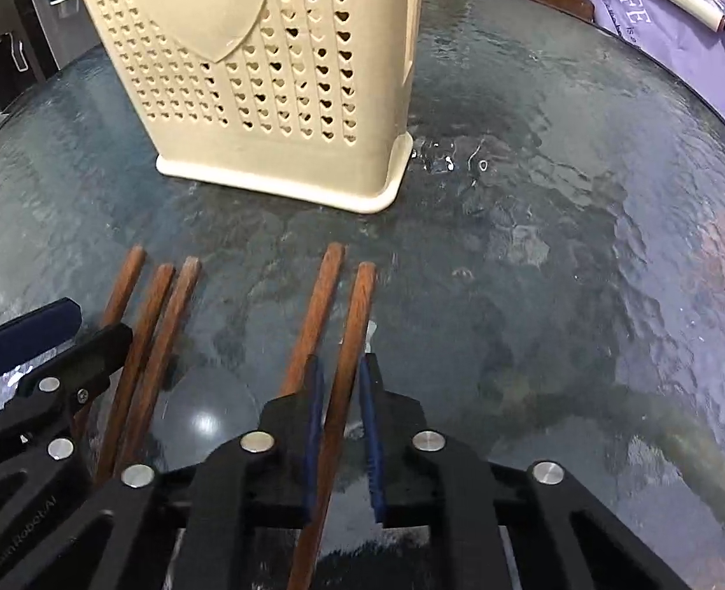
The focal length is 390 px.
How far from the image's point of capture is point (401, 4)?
3.77 inches

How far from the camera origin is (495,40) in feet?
0.921

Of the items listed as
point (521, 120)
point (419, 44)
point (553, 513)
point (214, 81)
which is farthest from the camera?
point (419, 44)

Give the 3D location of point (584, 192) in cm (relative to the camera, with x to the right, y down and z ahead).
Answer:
(12.1, -5.2, 18.1)

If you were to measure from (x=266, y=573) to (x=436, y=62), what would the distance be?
314mm

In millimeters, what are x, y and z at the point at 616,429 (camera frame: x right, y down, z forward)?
(98, 53, 121)

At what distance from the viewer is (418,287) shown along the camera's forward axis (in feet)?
0.502

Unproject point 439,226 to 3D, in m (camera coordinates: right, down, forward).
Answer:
(0.034, -0.030, 0.168)

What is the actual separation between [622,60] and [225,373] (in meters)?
0.452

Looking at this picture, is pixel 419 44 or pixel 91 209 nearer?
pixel 91 209

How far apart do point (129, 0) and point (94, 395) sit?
5.69 inches

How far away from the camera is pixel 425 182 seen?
0.182m

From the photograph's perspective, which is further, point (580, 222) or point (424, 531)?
point (580, 222)

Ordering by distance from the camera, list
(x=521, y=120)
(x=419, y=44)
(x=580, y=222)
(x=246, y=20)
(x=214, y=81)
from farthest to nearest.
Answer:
(x=419, y=44)
(x=521, y=120)
(x=580, y=222)
(x=214, y=81)
(x=246, y=20)

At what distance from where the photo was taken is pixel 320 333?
0.143m

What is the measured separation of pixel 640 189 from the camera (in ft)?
0.608

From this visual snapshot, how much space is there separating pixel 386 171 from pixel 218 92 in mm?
78

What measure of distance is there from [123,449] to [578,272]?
0.197m

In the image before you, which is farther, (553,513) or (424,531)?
(424,531)

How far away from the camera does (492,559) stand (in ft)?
0.163

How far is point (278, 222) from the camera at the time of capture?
0.558ft

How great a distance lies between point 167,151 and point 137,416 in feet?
0.442

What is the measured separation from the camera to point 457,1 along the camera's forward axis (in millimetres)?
340
